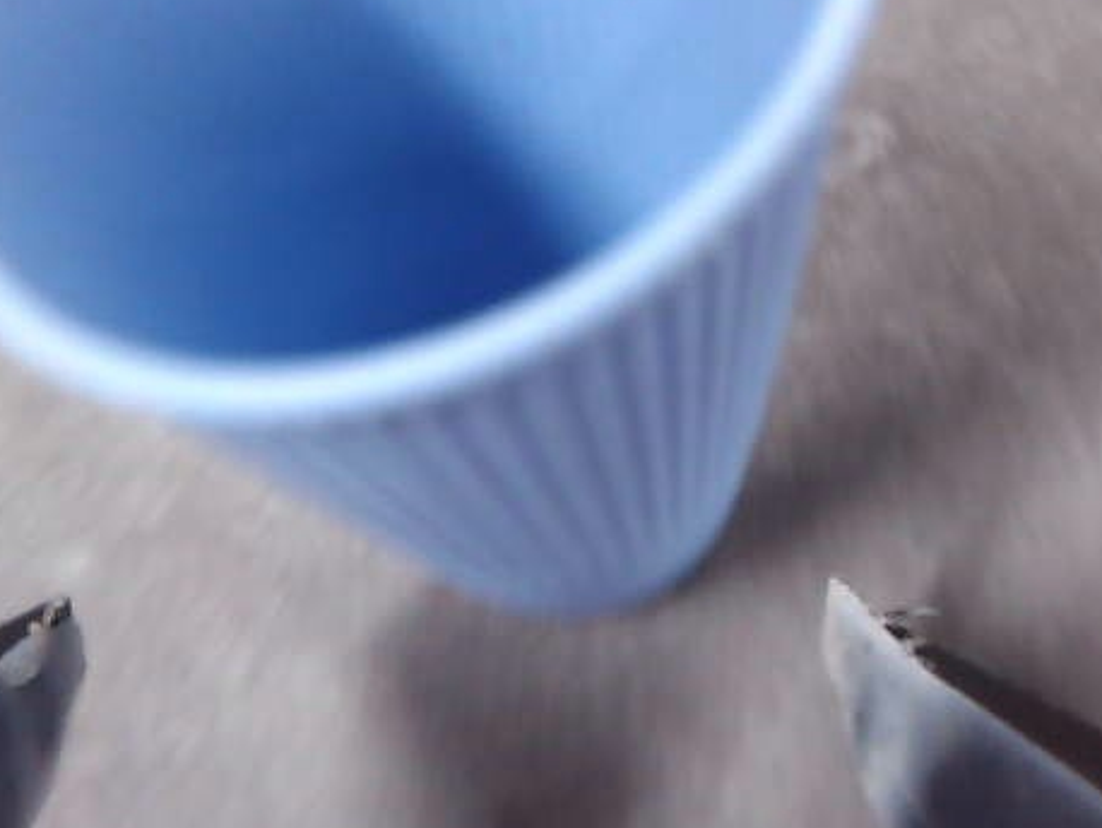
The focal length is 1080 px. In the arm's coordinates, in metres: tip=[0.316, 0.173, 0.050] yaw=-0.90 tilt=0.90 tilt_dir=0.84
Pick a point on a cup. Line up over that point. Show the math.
Cup: at (388, 169)
Going straight down, the gripper lands at: (463, 629)
Offset right in the picture ≈ -0.009 m
Offset up in the picture ≈ 0.063 m
Picture right, in the arm's axes = (cos(yaw), sin(yaw)) = (cos(-0.90), sin(-0.90)) = (0.622, -0.783)
Picture up, in the arm's axes = (-sin(yaw), cos(yaw)) = (0.783, 0.622)
Move = offset right * picture right + offset up * picture up = -0.009 * (0.622, -0.783) + 0.063 * (0.783, 0.622) = (0.044, 0.046) m
New position = tip + move = (0.316, 0.173) + (0.044, 0.046) = (0.360, 0.219) m
Distance to move = sqrt(0.044^2 + 0.046^2) = 0.064 m
Lined up already (within 0.02 m)? 0.064 >= 0.02, so no
